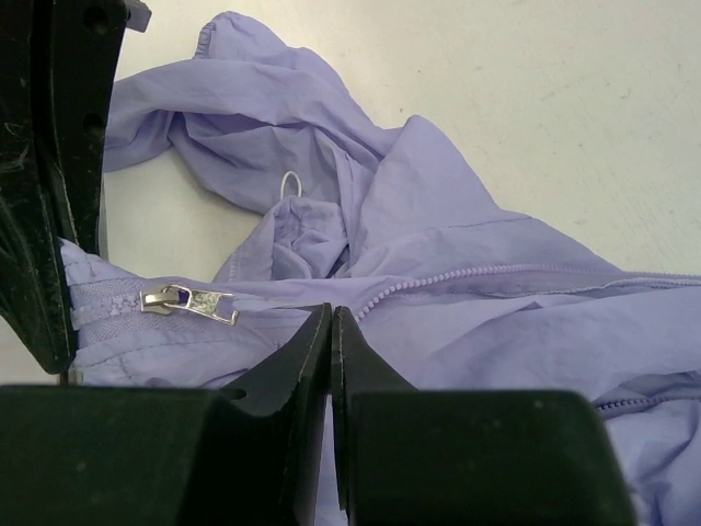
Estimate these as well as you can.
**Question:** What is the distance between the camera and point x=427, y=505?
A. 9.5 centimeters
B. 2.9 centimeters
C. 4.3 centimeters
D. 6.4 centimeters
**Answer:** B

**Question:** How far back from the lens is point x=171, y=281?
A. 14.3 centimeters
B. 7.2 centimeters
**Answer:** A

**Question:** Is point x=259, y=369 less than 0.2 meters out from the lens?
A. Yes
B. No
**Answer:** A

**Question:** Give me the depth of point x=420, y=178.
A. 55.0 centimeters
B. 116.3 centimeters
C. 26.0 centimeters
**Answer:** C

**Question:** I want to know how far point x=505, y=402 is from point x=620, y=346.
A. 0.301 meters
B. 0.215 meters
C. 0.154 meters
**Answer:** B

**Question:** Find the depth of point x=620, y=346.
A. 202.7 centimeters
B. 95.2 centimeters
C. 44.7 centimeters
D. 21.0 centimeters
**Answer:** D

